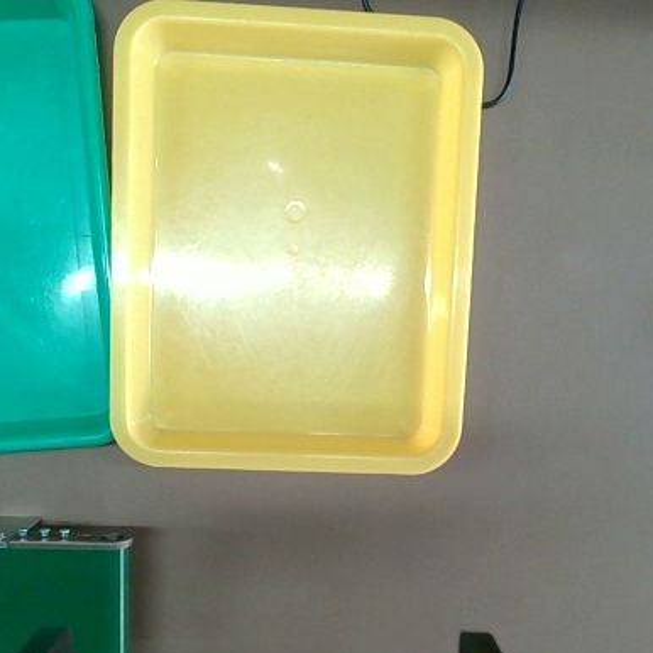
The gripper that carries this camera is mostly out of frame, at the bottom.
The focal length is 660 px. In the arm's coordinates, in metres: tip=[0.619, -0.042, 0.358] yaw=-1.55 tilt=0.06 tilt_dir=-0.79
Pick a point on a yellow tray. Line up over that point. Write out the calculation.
Yellow tray: pixel (295, 156)
Spot straight below the gripper: (278, 455)
Error right in the picture: about 0.018 m
Error up in the picture: about 0.228 m
Picture right, in the arm's axes = (cos(yaw), sin(yaw)) = (cos(-1.55), sin(-1.55)) = (0.021, -1.000)
Picture up, in the arm's axes = (-sin(yaw), cos(yaw)) = (1.000, 0.021)
Move = error right * picture right + error up * picture up = 0.018 * (0.021, -1.000) + 0.228 * (1.000, 0.021) = (0.228, -0.013) m
Target = tip + move = (0.619, -0.042) + (0.228, -0.013) = (0.847, -0.055) m
Length of the move = sqrt(0.228^2 + (-0.013)^2) = 0.228 m
Lined up before the move (within 0.02 m)? 0.228 >= 0.02, so no
